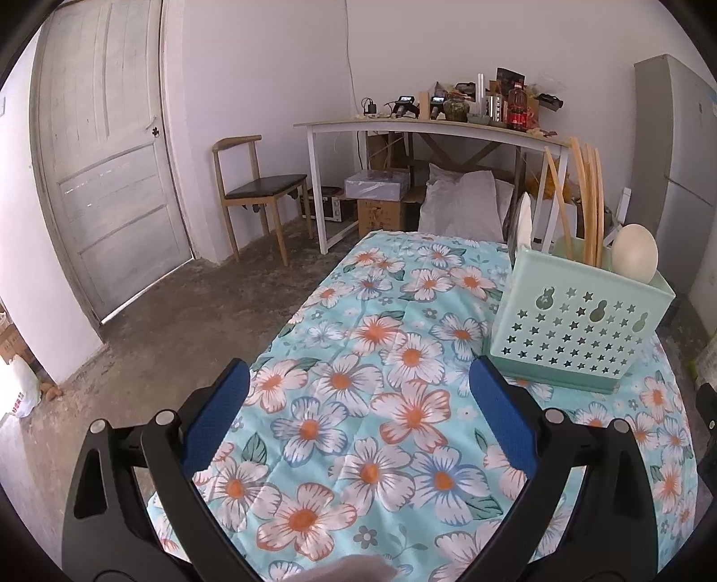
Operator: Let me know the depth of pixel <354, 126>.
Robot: approx. 104.8 centimeters
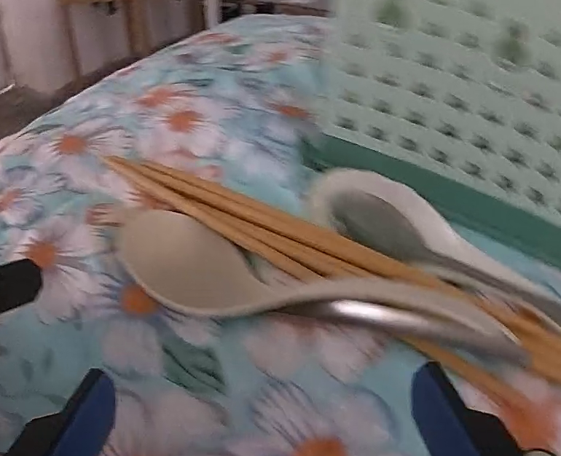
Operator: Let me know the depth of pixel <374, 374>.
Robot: approx. 16.3 centimeters
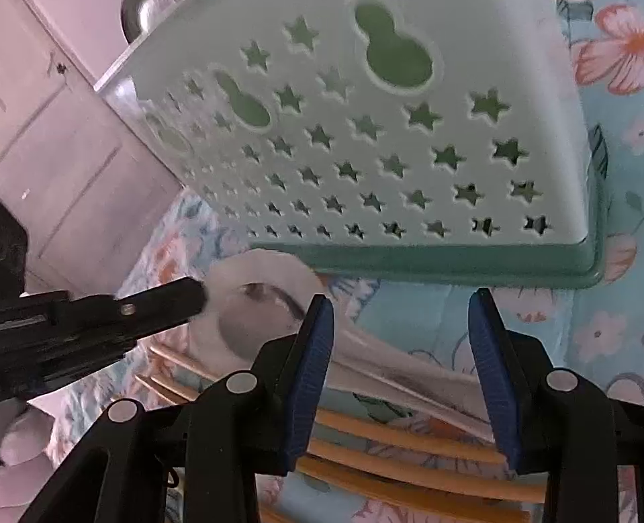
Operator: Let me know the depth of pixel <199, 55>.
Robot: approx. 11.5 centimeters
